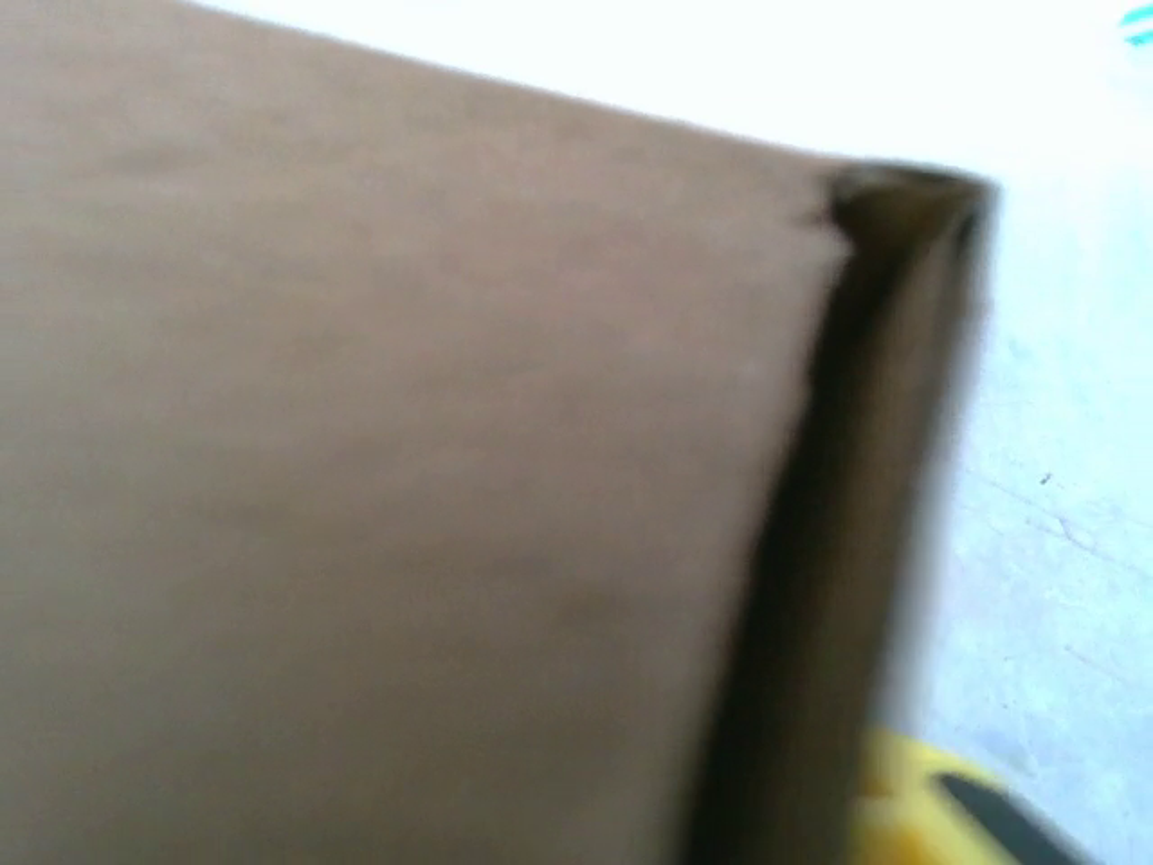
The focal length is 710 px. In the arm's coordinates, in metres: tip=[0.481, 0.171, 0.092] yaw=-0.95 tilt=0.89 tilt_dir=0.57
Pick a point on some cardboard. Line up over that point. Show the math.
Cardboard: pixel (415, 386)
Spot straight below the gripper: (561, 725)
Error right in the picture ~ -0.040 m
Error up in the picture ~ 0.090 m
Picture right, in the arm's axes = (cos(yaw), sin(yaw)) = (cos(-0.95), sin(-0.95)) = (0.582, -0.813)
Picture up, in the arm's axes = (-sin(yaw), cos(yaw)) = (0.813, 0.582)
Move = error right * picture right + error up * picture up = -0.040 * (0.582, -0.813) + 0.090 * (0.813, 0.582) = (0.050, 0.085) m
New position = tip + move = (0.481, 0.171) + (0.050, 0.085) = (0.531, 0.256) m
Distance to move = sqrt(0.050**2 + 0.085**2) = 0.099 m
Already lined up (within 0.02 m)? 0.099 >= 0.02, so no
